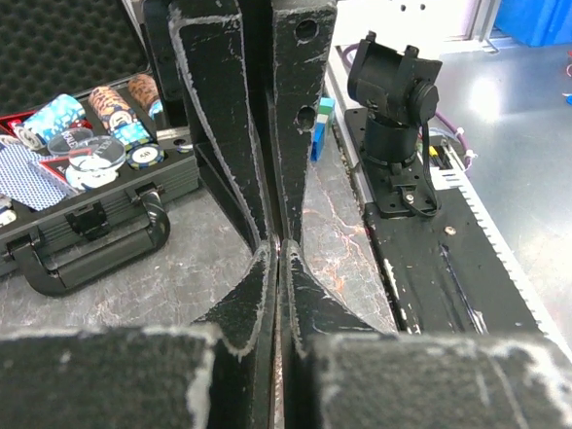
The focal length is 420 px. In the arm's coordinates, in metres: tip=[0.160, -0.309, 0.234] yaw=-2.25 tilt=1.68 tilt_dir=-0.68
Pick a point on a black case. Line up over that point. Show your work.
Black case: pixel (89, 254)
Spot straight below the gripper: below the picture
Offset right in the picture ≈ -0.197 m
Offset up in the picture ≈ 0.155 m
Picture right, in the arm's axes = (cos(yaw), sin(yaw)) = (cos(-2.25), sin(-2.25)) = (-0.628, -0.778)
Picture up, in the arm's axes = (-sin(yaw), cos(yaw)) = (0.778, -0.628)
Move = offset right * picture right + offset up * picture up = -0.197 * (-0.628, -0.778) + 0.155 * (0.778, -0.628) = (0.244, 0.056) m
Target = tip + move = (0.160, -0.309) + (0.244, 0.056) = (0.404, -0.253) m
Distance to move = sqrt(0.244^2 + 0.056^2) = 0.250 m
Lined up before the move (within 0.02 m)? 0.250 >= 0.02, so no
